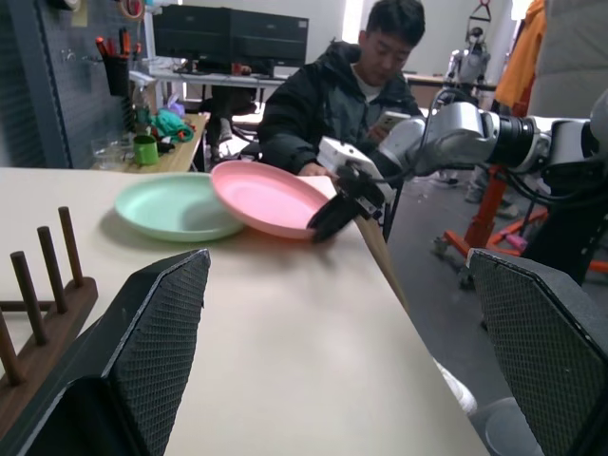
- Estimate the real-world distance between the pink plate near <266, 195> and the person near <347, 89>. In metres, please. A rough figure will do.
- About 0.59 m, straight-line.
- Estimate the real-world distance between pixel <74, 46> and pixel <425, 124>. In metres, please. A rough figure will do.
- About 1.04 m, straight-line.
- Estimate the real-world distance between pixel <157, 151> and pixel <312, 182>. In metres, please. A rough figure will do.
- About 0.77 m, straight-line.
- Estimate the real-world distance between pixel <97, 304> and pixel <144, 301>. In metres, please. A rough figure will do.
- About 0.33 m, straight-line.
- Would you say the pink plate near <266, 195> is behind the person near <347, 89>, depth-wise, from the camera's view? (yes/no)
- no
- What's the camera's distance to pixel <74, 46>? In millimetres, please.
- Close to 1027 mm.
